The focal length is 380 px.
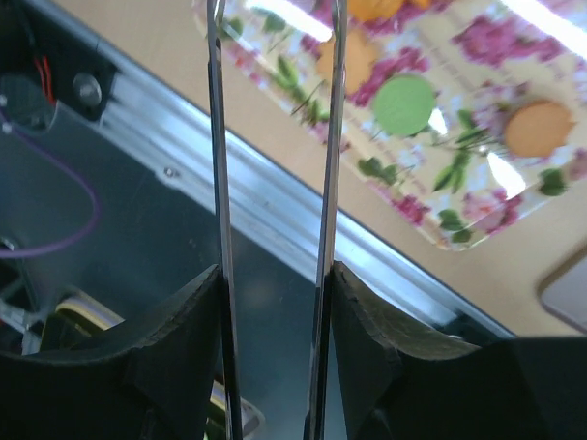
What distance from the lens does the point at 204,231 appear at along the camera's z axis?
40.5 cm

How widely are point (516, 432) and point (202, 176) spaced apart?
35.9 cm

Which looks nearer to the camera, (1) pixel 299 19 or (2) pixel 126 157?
(1) pixel 299 19

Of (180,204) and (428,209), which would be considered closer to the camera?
(428,209)

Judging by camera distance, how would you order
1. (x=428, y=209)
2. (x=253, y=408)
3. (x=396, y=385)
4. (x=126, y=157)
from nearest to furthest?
1. (x=396, y=385)
2. (x=428, y=209)
3. (x=126, y=157)
4. (x=253, y=408)

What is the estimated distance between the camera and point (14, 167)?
444mm

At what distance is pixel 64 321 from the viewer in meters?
0.488

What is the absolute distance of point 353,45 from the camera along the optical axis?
25.9 cm

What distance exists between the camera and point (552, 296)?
32.9cm

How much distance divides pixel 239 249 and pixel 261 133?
0.132 metres

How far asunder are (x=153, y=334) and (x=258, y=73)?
25.9 centimetres

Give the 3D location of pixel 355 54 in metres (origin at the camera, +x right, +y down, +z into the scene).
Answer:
(0.042, -0.114, 0.262)

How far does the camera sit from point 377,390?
6.8 cm

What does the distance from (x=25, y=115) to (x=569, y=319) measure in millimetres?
569

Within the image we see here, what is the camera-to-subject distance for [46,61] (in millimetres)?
349

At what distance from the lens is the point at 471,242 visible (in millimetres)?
318

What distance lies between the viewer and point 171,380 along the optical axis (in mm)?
82

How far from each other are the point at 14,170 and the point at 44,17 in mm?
202

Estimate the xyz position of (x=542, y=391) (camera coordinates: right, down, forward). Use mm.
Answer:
(20, 14, 31)

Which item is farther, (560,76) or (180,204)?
(180,204)

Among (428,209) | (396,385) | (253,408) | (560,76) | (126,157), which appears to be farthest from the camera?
(253,408)

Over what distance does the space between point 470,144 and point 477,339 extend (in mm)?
216

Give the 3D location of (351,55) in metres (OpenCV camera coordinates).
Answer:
(0.040, -0.113, 0.263)
